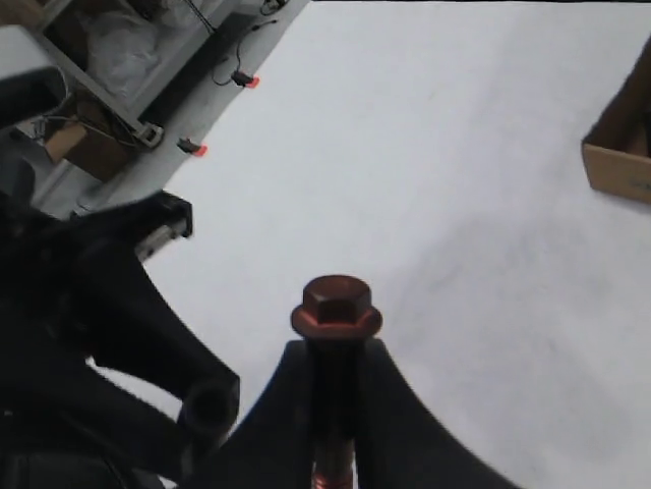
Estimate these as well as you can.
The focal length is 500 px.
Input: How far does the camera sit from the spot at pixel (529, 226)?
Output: About 40.1 cm.
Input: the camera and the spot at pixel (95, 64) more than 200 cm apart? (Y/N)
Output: Y.
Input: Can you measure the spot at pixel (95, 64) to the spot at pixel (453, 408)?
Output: About 266.9 cm.
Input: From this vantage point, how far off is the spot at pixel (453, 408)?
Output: About 35.3 cm.
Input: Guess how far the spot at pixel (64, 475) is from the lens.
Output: About 43.7 cm.
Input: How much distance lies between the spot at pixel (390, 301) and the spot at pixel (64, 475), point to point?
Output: About 32.2 cm.
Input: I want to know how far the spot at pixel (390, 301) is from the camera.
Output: About 42.4 cm.
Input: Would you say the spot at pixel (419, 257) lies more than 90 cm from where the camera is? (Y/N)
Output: N.
